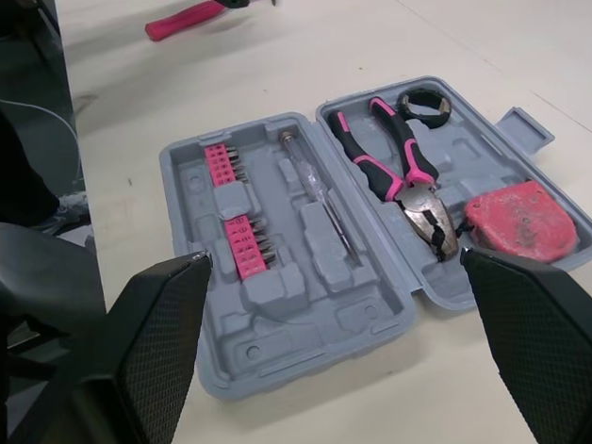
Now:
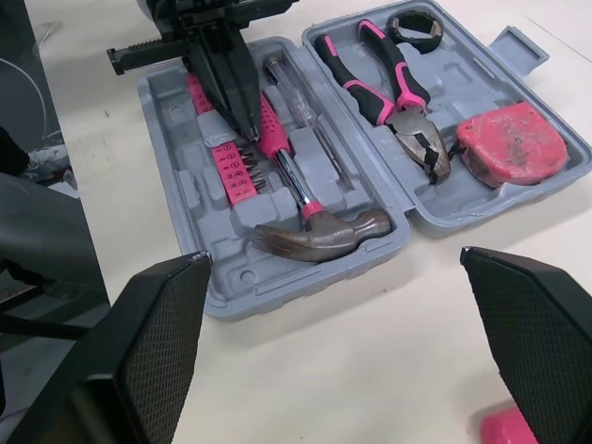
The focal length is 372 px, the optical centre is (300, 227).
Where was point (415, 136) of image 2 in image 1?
[423, 213]
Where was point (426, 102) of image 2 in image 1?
[434, 178]
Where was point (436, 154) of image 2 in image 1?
[444, 233]
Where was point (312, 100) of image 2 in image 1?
[323, 174]
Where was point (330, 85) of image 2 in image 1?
[341, 160]
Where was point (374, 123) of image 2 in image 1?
[383, 199]
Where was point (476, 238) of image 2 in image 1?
hidden
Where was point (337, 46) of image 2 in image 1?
[348, 121]
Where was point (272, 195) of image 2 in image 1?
[281, 271]
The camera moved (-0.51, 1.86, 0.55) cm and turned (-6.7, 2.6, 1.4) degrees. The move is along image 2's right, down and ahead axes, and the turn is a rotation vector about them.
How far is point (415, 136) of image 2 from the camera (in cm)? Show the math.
Same point in image 1: (423, 213)
Lens distortion: small
Without the rotation = (423, 213) rotated by (6.7, -2.6, -1.4) degrees = (405, 167)
Disparity in y = 167 − 136 = 31 px
Pixels from centre = 167 − 227 = -60 px
Depth = (focal length × move down − pixels from centre × move ahead) / disparity = (372 × 1.86 − (-60) × 0.55) / 31 = (691.92 − (-33)) / 31 = 724.92 / 31 = 23.4 cm
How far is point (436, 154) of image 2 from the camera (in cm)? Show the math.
Same point in image 1: (444, 233)
Lens distortion: small
Without the rotation = (444, 233) rotated by (6.7, -2.6, -1.4) degrees = (425, 186)
Disparity in y = 186 − 154 = 32 px
Pixels from centre = 186 − 227 = -41 px
Depth = (focal length × move down − pixels from centre × move ahead) / disparity = (372 × 1.86 − (-41) × 0.55) / 32 = (691.92 − (-22.55)) / 32 = 714.47 / 32 = 22.3 cm
